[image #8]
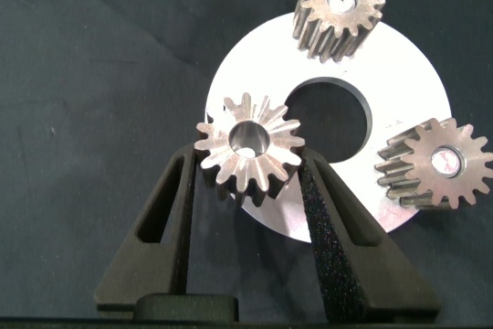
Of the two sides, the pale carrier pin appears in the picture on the right.
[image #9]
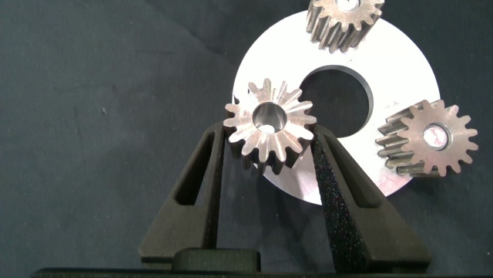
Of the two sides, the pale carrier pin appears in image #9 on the right.
